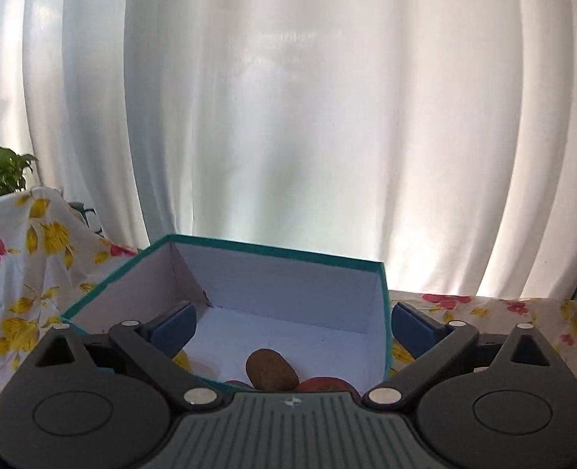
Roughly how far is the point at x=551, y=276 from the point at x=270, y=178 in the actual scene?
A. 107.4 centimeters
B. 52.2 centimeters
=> B
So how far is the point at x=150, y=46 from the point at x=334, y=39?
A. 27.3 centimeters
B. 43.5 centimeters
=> A
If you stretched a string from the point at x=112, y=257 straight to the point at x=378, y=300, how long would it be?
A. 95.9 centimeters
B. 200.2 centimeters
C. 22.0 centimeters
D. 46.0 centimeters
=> D
